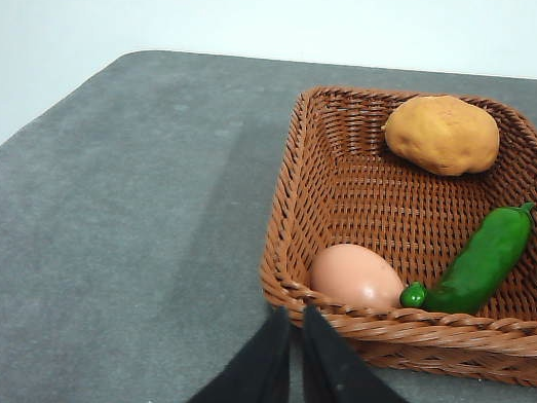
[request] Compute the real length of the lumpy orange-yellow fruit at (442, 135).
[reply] around 92 mm
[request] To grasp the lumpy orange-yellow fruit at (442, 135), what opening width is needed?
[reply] around 65 mm
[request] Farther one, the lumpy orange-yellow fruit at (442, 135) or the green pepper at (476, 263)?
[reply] the lumpy orange-yellow fruit
